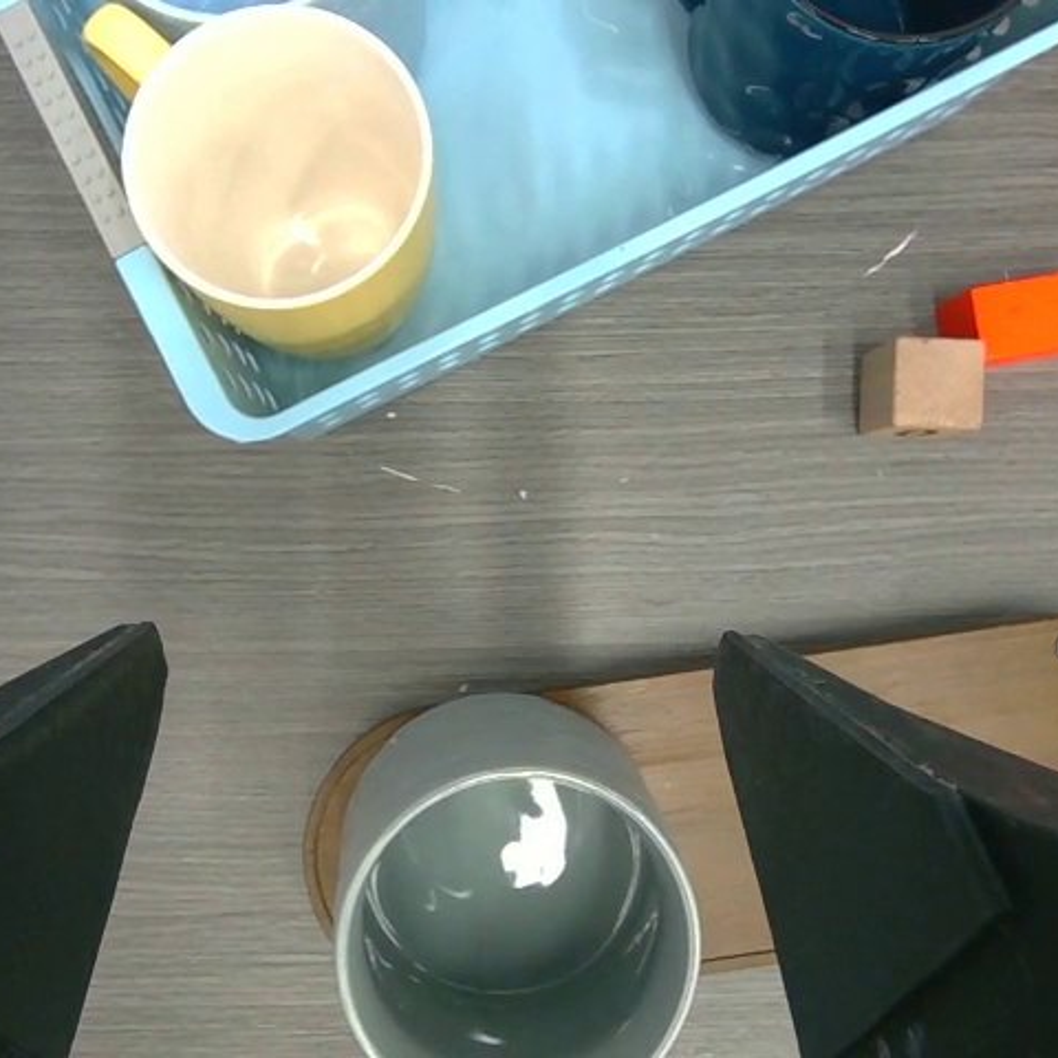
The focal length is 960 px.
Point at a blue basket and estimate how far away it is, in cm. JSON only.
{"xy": [598, 177], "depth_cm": 34.4}
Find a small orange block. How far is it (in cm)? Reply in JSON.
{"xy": [1039, 318], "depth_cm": 31.8}
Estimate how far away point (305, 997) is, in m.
0.344
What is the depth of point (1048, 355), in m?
0.331
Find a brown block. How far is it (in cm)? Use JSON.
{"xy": [922, 373], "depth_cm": 31.4}
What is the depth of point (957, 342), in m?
0.314
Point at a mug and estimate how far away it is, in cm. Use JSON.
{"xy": [278, 131], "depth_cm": 28.2}
